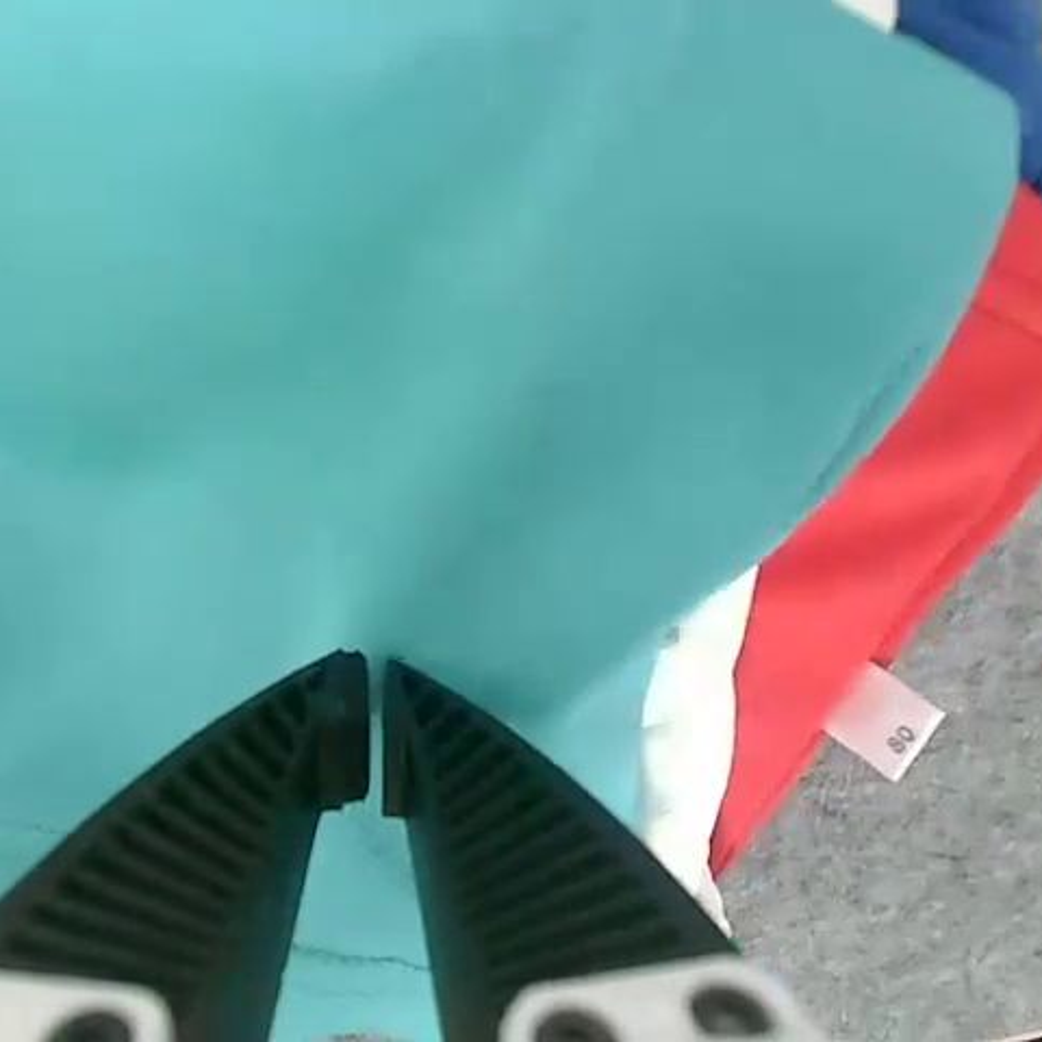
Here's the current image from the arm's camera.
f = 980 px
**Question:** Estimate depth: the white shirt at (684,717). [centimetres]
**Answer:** 17 cm or so.

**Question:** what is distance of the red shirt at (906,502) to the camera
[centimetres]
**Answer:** Approximately 18 cm.

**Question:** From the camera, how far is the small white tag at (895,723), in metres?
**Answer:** Approximately 0.18 m.

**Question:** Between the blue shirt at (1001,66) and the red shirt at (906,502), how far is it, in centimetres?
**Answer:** Roughly 8 cm.

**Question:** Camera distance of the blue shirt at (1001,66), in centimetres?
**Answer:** I'd say 17 cm.

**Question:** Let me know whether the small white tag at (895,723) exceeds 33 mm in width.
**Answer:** No.

